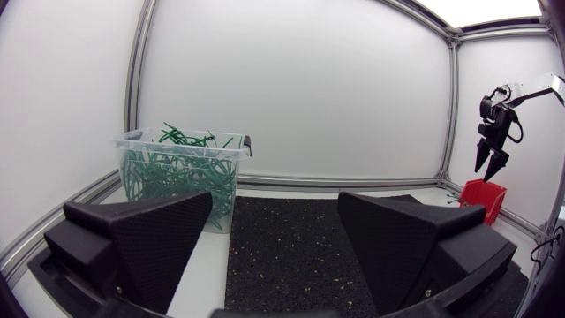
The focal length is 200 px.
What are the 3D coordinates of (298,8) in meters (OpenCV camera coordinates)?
(0.082, -0.450, 0.553)

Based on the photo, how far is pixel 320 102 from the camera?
62.5 centimetres

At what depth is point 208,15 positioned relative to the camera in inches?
20.55

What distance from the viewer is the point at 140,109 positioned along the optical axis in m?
0.550

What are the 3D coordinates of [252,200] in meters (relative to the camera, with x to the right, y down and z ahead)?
(-0.054, 0.145, 0.496)

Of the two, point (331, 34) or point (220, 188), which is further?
point (331, 34)

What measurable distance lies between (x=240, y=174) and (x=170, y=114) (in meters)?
0.295

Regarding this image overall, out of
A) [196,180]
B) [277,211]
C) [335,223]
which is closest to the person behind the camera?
[196,180]

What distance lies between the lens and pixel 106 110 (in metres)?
0.404

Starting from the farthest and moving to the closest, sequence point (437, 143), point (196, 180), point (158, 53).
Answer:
point (437, 143) → point (158, 53) → point (196, 180)

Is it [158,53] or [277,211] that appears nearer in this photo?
[277,211]

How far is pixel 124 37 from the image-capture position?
407 millimetres

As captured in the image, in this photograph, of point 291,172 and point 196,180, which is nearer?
point 196,180

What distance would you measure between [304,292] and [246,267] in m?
0.095

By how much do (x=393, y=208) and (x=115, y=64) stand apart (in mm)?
650

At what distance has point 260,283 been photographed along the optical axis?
23.1 centimetres

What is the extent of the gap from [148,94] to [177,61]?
0.143 m

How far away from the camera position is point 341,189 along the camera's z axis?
0.647 meters

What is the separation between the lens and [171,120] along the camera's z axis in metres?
0.575

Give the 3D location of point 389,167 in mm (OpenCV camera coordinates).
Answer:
(467, 94, 711)

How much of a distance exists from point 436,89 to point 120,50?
1231 mm

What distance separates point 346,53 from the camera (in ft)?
1.978

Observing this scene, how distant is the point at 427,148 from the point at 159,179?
100.5cm
